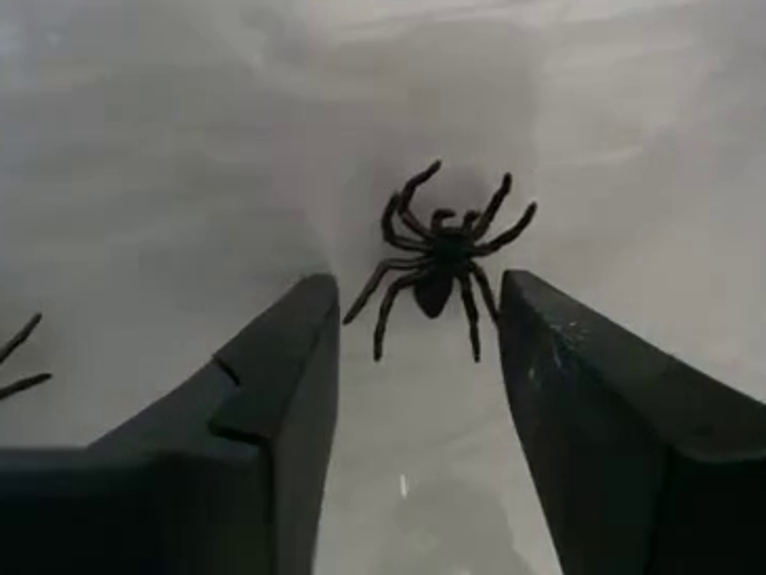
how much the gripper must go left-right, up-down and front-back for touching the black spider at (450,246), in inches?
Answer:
0.1 in to the right / 0.5 in up / 0.1 in back.
